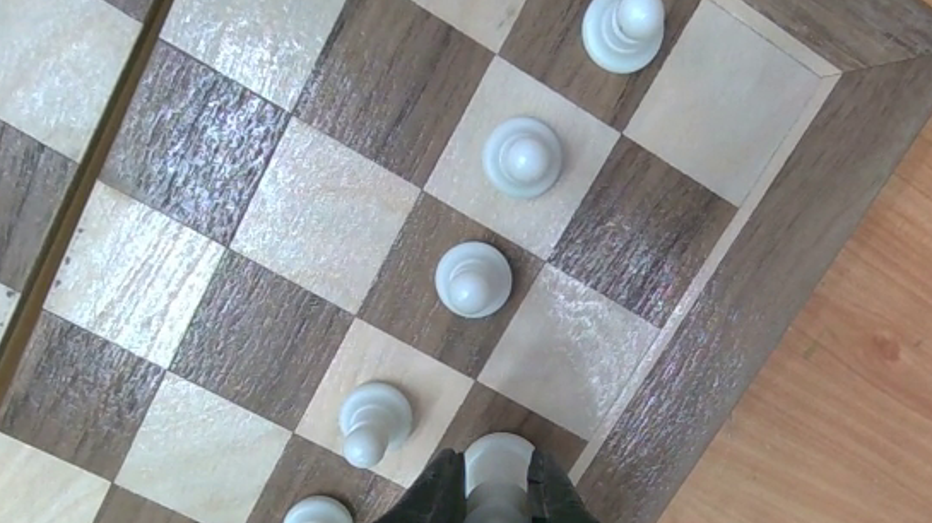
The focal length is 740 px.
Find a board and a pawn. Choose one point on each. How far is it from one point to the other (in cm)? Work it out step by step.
Board: at (154, 342), depth ~ 15.7 cm
Pawn: at (377, 412), depth ~ 15.7 cm
Difference in the image plane ~ 5.0 cm
Depth difference = 15.7 - 15.7 = 0.0 cm
Distance = sqrt(difference in the image plane**2 + depth difference**2) = sqrt(5.0**2 + 0.0**2) = 5.0 cm
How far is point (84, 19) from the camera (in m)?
0.139
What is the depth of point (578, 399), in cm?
16.6
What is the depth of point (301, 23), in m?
0.141
